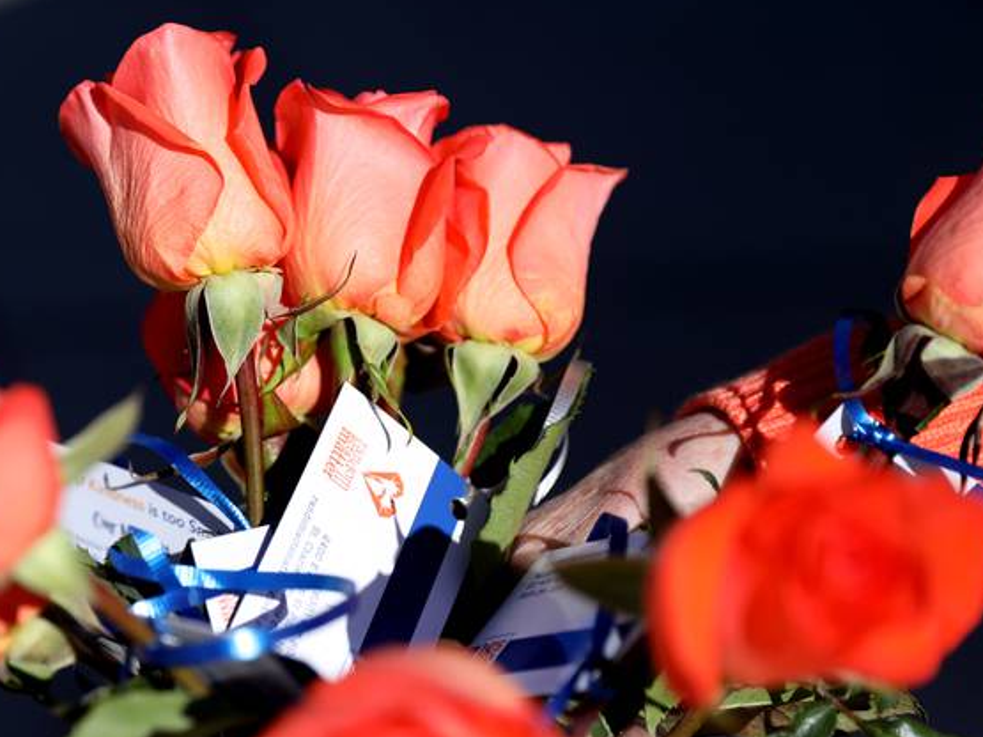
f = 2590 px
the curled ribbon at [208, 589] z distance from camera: 617 mm
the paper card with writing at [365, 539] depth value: 638 mm
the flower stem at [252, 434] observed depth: 638 mm
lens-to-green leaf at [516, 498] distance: 639 mm
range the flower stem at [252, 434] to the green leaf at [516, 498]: 67 mm
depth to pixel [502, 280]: 633 mm
